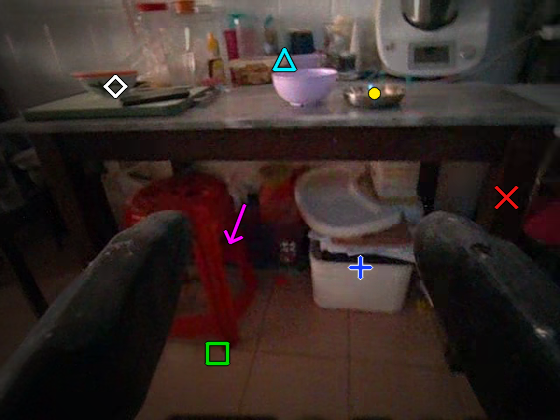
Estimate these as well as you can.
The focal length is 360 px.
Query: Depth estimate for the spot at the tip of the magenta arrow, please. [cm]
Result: About 113.8 cm.
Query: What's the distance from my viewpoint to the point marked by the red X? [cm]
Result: Approximately 69.2 cm.
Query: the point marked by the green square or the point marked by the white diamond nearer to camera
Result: The point marked by the white diamond, it seems.
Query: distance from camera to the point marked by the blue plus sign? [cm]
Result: 106.2 cm or so.
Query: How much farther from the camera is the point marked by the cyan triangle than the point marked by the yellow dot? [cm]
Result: 30.2 cm more distance.
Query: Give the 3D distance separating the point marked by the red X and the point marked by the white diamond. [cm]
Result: Straight line: 89.8 cm.
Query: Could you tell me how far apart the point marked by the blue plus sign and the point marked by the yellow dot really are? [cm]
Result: It comes to 53.4 cm.
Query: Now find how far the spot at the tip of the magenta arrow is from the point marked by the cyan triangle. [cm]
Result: Somewhere around 57.7 cm.
